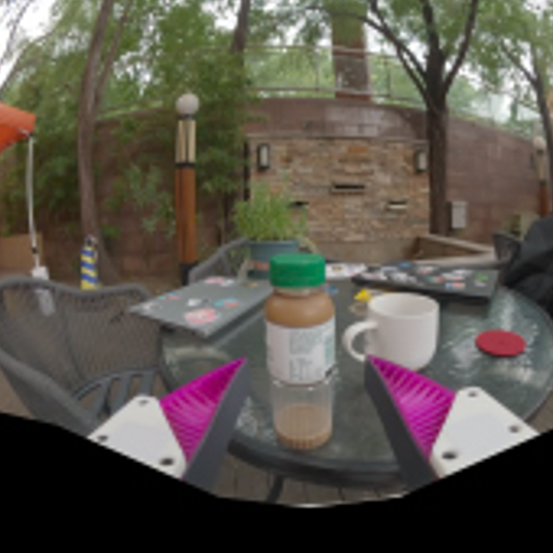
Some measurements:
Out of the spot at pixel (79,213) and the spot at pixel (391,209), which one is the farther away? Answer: the spot at pixel (391,209)
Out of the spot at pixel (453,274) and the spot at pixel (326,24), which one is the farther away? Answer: the spot at pixel (326,24)
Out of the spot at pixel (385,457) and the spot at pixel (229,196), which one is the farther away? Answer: the spot at pixel (229,196)
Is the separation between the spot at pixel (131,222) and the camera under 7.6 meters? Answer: yes
